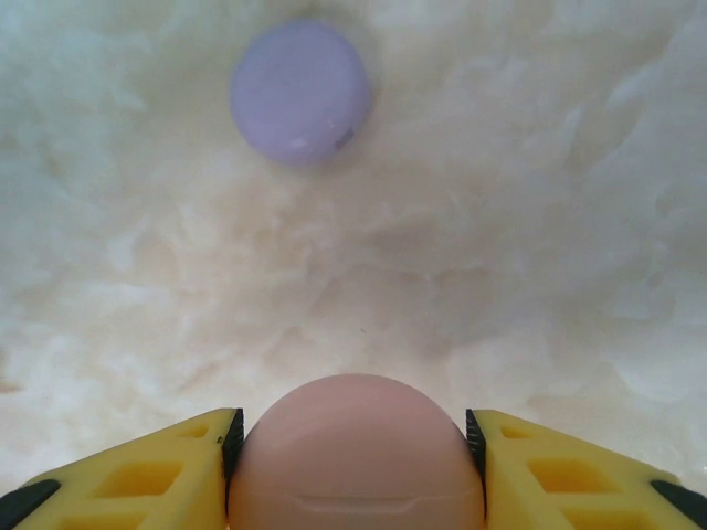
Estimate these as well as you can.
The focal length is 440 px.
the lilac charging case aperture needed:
1.8 inches
